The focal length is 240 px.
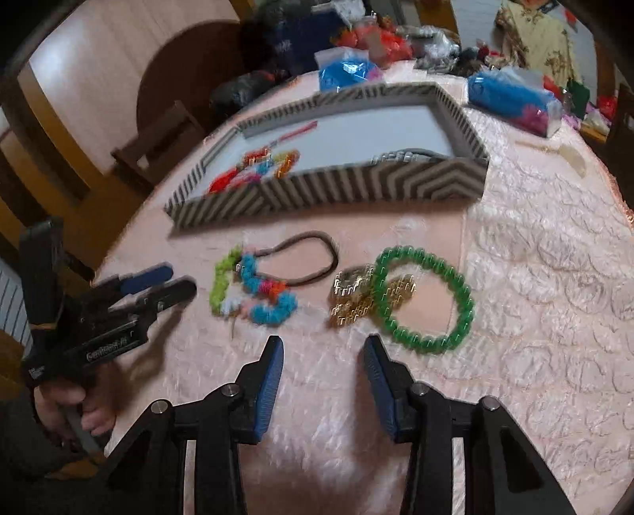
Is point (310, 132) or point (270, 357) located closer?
point (270, 357)

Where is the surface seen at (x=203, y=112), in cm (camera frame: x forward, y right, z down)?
(89.2, -56.5, -80.9)

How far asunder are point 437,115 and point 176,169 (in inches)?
22.08

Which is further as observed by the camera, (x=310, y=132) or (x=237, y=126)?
(x=237, y=126)

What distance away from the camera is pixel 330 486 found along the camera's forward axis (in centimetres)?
9.0

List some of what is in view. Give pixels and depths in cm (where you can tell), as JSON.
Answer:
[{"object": "dark hair tie", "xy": [312, 235]}, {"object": "gold watch", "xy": [352, 297], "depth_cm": 14.7}, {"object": "green bead bracelet", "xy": [468, 305]}, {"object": "tray", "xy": [337, 190], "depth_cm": 18.7}, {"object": "green-and-blue knitted bracelet", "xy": [258, 293]}]

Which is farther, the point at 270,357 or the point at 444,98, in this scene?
the point at 444,98

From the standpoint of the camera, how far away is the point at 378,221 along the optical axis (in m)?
0.175

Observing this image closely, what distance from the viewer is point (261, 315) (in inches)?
6.25

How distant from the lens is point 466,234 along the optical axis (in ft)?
0.475

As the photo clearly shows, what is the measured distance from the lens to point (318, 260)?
0.173 metres

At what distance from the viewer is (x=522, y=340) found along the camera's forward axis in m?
0.097

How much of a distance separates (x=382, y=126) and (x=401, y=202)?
15.2cm

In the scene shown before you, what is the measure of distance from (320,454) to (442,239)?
15.1cm

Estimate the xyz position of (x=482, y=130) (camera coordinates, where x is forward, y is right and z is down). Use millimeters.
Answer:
(206, 198, -179)

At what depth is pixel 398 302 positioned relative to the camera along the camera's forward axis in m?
0.136

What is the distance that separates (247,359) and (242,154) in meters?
0.323

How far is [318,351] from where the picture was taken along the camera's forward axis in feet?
0.448
